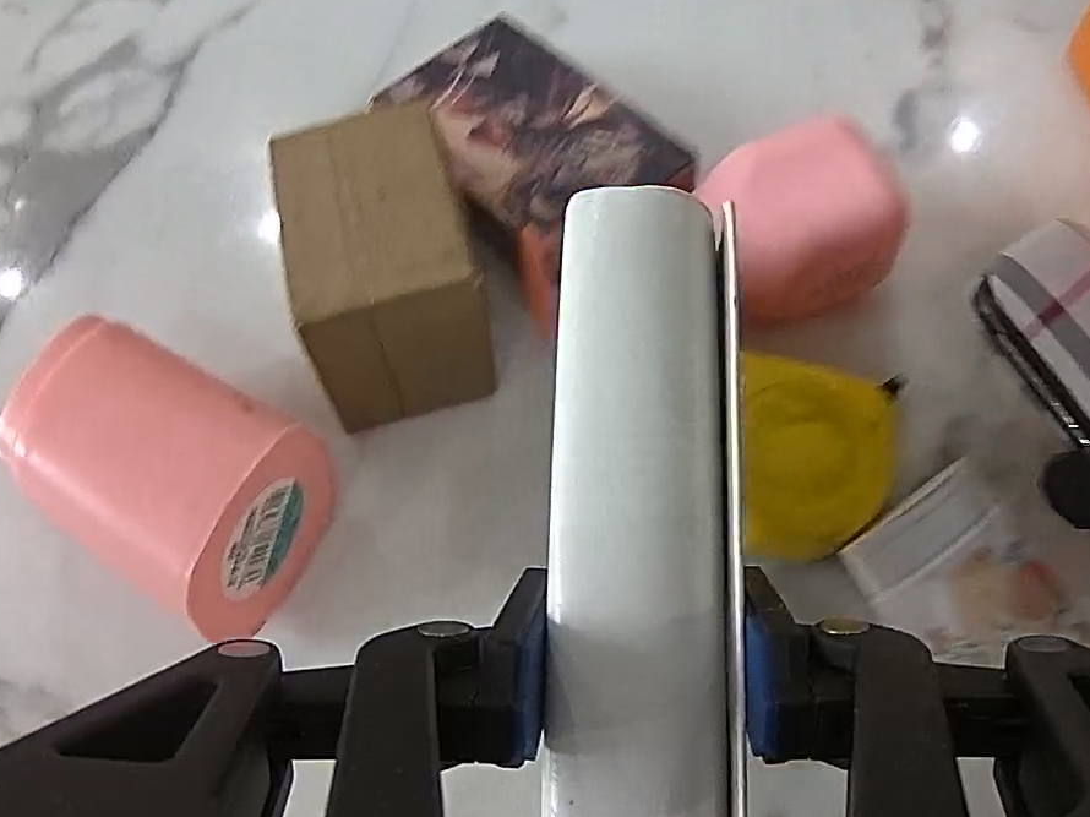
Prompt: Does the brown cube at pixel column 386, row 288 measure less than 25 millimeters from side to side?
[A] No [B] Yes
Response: [A] No

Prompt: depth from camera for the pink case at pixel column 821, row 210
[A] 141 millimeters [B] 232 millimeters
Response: [B] 232 millimeters

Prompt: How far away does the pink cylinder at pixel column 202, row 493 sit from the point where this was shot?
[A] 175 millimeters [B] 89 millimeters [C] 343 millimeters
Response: [A] 175 millimeters

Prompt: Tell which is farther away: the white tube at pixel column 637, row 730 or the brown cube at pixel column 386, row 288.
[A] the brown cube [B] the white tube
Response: [A] the brown cube

